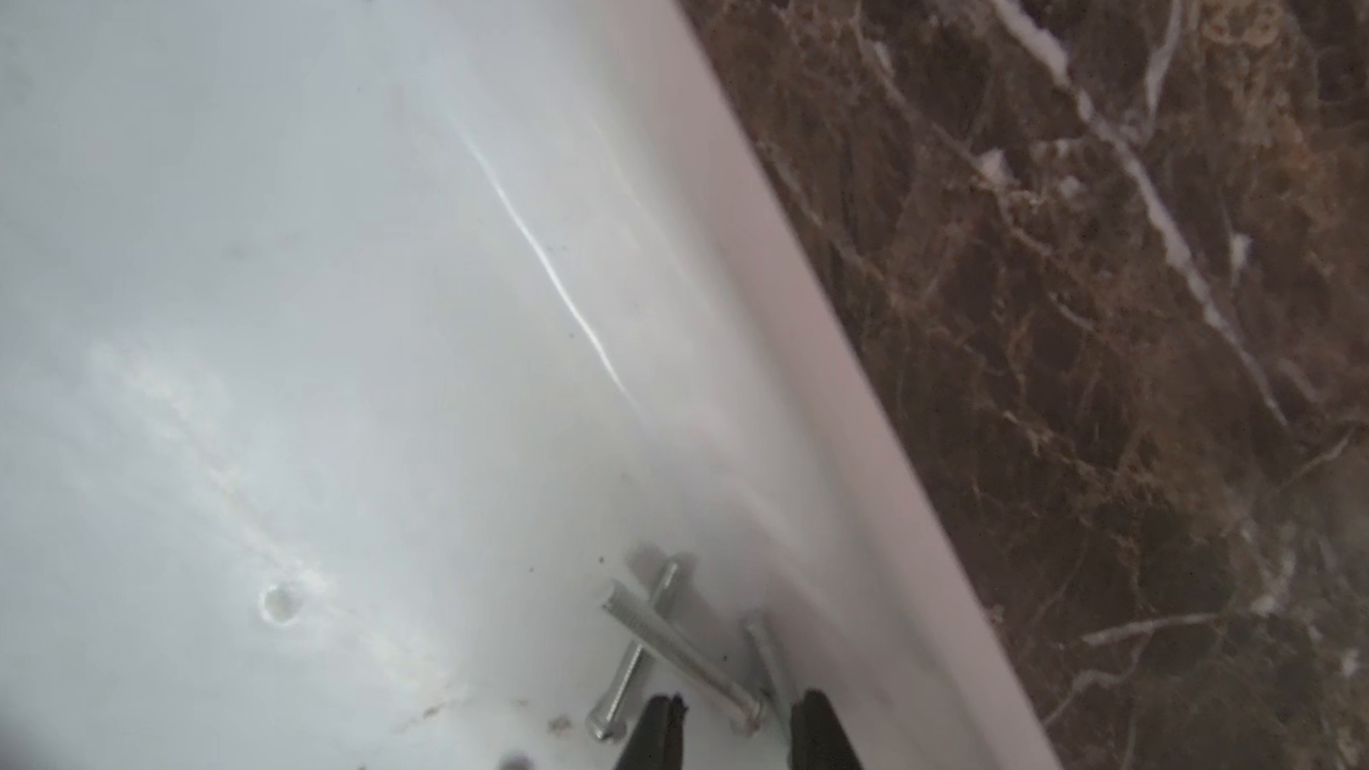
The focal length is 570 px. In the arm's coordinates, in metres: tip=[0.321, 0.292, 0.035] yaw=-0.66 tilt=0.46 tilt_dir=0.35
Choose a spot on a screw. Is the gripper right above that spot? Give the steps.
Screw: pixel (659, 638)
Spot straight below the gripper: (707, 669)
Gap right in the picture ≈ -0.010 m
Gap up in the picture ≈ 0.006 m
Picture right, in the arm's axes = (cos(yaw), sin(yaw)) = (cos(-0.66), sin(-0.66)) = (0.790, -0.613)
Picture up, in the arm's axes = (-sin(yaw), cos(yaw)) = (0.613, 0.790)
Move = gap right × picture right + gap up × picture up = -0.010 × (0.790, -0.613) + 0.006 × (0.613, 0.790) = (-0.004, 0.011) m
Target = tip + move = (0.321, 0.292) + (-0.004, 0.011) = (0.317, 0.303) m
Length of the move = √((-0.004)² + 0.011²) = 0.012 m
Lined up (within 0.02 m)? 0.012 < 0.02, so yes
